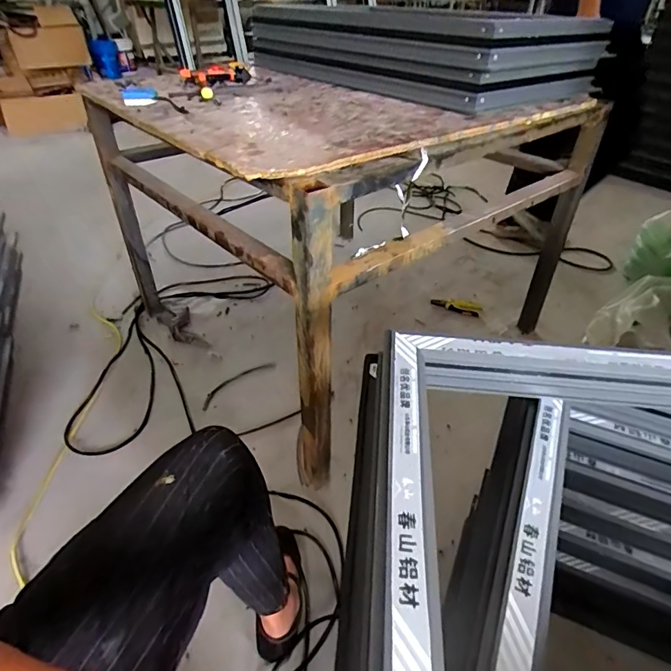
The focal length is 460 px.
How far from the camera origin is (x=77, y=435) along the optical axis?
118.8 cm

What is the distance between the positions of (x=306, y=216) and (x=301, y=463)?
2.153ft

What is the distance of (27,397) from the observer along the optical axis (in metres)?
1.278

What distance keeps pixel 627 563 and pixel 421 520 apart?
60.8 cm

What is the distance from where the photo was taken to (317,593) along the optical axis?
92.2 centimetres

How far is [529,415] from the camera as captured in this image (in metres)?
0.586

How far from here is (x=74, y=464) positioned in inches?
44.93

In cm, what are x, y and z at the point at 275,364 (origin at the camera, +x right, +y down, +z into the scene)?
(-18.7, 9.2, 142.9)

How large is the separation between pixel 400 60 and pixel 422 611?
1.145 meters

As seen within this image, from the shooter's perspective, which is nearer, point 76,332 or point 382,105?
point 382,105

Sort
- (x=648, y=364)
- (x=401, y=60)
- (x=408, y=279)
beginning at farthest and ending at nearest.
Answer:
(x=408, y=279) → (x=401, y=60) → (x=648, y=364)

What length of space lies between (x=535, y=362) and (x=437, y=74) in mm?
761

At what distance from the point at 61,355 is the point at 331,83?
1155 millimetres

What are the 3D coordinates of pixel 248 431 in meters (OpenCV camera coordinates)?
(-0.235, 0.262, 1.242)

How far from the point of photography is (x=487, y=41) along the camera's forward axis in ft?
2.903

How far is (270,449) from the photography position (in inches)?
47.74

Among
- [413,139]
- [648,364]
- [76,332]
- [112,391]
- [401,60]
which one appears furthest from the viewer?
[76,332]

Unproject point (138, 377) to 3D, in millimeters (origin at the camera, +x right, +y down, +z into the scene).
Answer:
(-582, 123, 1350)

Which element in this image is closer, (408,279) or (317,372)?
(317,372)

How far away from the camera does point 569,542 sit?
2.577 ft

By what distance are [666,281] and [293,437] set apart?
4.288 feet

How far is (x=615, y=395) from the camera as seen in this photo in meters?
0.579

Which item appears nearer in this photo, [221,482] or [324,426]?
[221,482]
